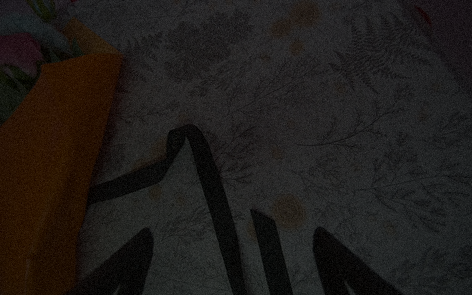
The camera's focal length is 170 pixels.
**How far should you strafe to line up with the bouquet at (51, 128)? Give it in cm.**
20.3 cm left

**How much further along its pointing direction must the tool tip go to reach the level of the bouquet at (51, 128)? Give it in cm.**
11.4 cm

